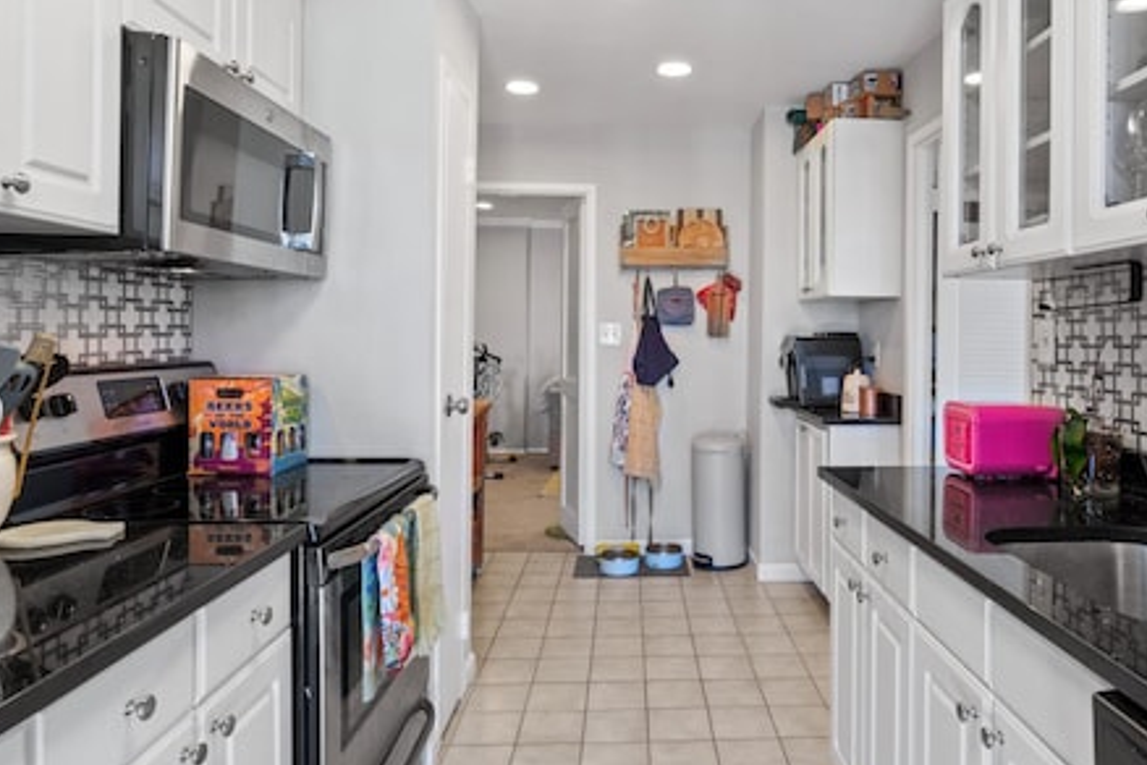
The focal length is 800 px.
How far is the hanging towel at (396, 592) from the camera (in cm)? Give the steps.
Edges: (393, 518), (399, 668)
Actual size: about 33.3 cm
Apparent size = sqrt((399 - 393)^2 + (668 - 518)^2) = 150 px
Distance from the camera = focal length * actual size / apparent size = 800 * 33.3 / 150 = 177.6 cm
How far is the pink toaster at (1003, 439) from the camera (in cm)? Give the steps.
Edges: (941, 438), (1054, 443)
Actual size: about 27.5 cm
Apparent size = sqrt((1054 - 941)^2 + (443 - 438)^2) = 113 px
Distance from the camera = focal length * actual size / apparent size = 800 * 27.5 / 113 = 194.7 cm
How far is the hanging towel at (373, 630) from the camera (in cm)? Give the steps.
Edges: (372, 537), (371, 701)
Actual size: about 34.7 cm
Apparent size = sqrt((372 - 371)^2 + (701 - 537)^2) = 164 px
Distance from the camera = focal length * actual size / apparent size = 800 * 34.7 / 164 = 169.3 cm
